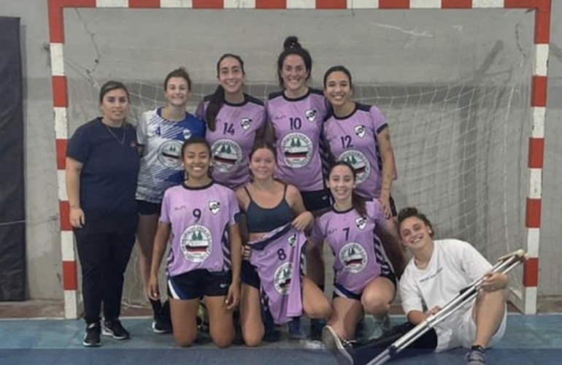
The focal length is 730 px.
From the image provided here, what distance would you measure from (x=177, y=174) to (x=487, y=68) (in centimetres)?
217

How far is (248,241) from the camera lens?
402cm

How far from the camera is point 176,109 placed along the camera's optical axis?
400cm

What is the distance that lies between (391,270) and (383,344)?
0.48 meters

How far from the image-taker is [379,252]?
4059 mm

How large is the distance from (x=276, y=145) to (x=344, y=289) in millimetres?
883

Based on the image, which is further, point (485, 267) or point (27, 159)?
point (27, 159)

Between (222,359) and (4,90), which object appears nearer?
(222,359)

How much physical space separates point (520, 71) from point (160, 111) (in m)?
2.34

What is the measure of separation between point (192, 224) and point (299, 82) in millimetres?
968

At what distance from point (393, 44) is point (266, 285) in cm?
181

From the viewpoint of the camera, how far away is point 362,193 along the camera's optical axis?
4.12 m

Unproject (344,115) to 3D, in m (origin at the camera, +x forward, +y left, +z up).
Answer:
(4.05, -0.35, 0.37)

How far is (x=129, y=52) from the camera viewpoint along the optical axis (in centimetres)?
472

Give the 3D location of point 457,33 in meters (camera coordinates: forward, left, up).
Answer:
(4.74, -1.14, 0.96)

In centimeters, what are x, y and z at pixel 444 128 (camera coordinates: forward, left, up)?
(487, -109, 36)

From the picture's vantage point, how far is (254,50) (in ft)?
15.6

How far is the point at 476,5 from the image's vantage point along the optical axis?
13.9ft

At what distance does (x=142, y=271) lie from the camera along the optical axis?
4.33 m

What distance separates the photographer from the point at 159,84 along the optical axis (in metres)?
4.76

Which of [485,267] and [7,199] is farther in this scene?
[7,199]
